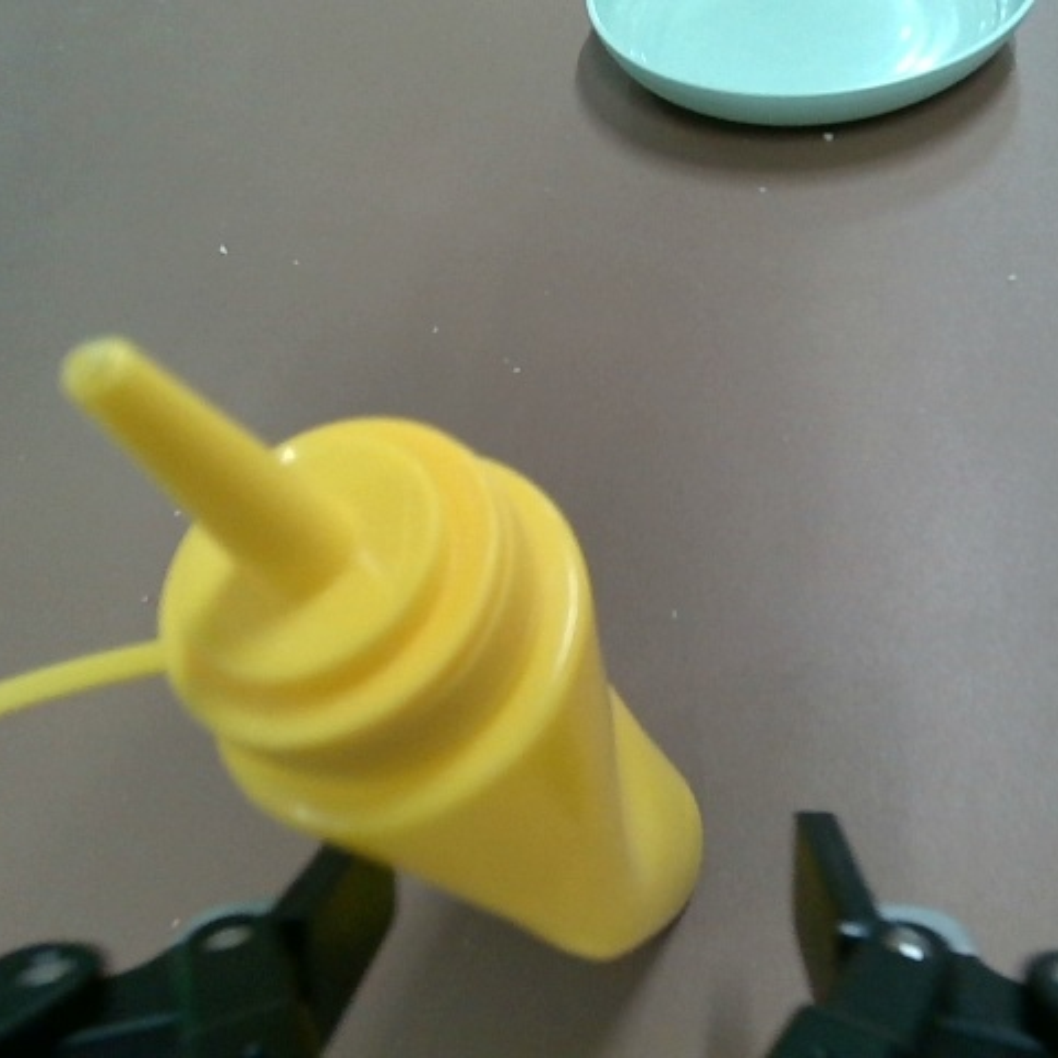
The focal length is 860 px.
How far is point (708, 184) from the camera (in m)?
0.340
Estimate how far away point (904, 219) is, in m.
0.316
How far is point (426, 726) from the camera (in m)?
0.081
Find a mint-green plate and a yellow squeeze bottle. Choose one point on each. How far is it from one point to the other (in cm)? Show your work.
Mint-green plate: pixel (741, 60), depth ≈ 37.5 cm
Yellow squeeze bottle: pixel (378, 627), depth ≈ 7.9 cm
Difference across the image ≈ 22.7 cm
Depth difference = 37.5 − 7.9 = 29.6 cm
Distance = √(difference across the image² + depth difference²) = √(22.7² + 29.6²) = 37.3 cm
